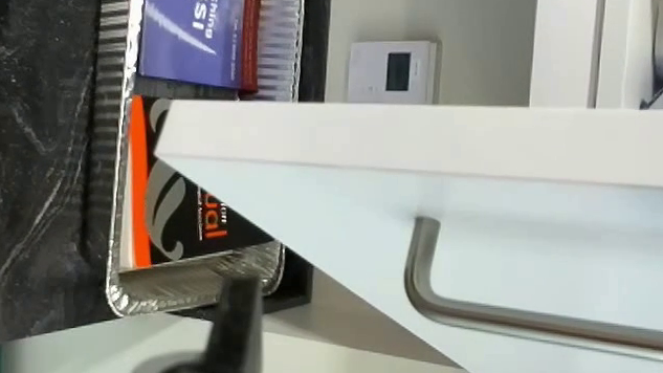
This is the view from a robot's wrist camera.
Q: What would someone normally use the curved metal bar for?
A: It is a handle, normally used for pulling something open or closed.
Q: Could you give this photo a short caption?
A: Books in a foil tray beside a white cabinet door
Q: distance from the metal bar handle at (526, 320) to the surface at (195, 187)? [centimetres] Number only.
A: 73.2
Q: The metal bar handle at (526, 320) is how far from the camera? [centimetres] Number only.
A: 20.5
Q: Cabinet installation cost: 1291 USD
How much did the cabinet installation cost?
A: The cabinet installation cost 1291 USD.
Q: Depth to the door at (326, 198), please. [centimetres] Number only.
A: 23.3
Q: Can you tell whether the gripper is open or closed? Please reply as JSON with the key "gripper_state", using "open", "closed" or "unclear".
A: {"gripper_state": "unclear"}
